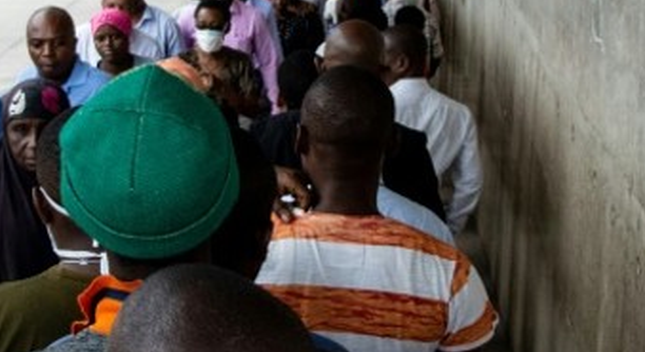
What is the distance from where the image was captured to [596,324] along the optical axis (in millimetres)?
4701

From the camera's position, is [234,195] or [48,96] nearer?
[234,195]

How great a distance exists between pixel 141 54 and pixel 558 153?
3575 millimetres

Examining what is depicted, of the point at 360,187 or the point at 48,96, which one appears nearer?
the point at 360,187

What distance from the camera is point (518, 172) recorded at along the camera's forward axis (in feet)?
23.8

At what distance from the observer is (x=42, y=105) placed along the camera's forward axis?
4568 millimetres

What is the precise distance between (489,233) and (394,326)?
5.71 meters

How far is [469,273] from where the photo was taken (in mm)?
3097

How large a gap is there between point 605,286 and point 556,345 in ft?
3.83

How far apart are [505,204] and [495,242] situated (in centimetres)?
56

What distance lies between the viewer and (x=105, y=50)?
7.27 m

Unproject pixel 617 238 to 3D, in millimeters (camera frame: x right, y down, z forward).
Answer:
(893, 189, 4389)

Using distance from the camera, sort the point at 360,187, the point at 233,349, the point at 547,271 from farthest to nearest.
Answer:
the point at 547,271 > the point at 360,187 > the point at 233,349

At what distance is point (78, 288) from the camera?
3062 millimetres

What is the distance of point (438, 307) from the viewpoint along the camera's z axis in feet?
10.1

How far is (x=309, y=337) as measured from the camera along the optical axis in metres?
1.87

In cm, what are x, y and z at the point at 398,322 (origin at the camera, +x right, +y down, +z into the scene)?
(16, 31, 306)

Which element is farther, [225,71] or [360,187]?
[225,71]

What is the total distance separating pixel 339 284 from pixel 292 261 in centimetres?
11

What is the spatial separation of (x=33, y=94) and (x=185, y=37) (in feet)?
16.1

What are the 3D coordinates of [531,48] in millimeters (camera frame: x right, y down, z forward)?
(1033, -634, 7068)

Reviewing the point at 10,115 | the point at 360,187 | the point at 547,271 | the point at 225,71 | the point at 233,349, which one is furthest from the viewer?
the point at 225,71

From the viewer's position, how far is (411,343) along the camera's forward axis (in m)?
3.08
